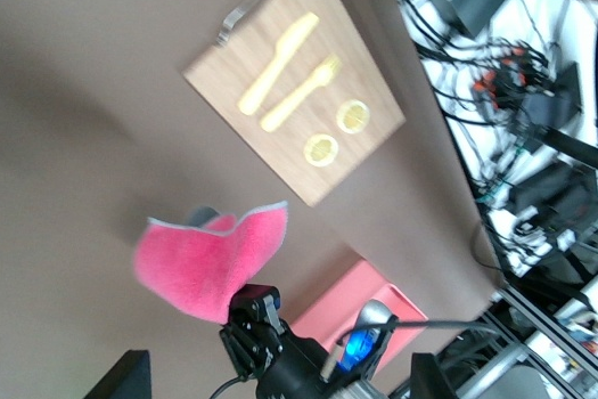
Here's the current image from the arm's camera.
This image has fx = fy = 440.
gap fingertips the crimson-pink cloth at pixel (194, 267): 13.6 inches.
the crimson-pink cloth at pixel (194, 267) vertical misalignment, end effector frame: Down: 1.9 inches.
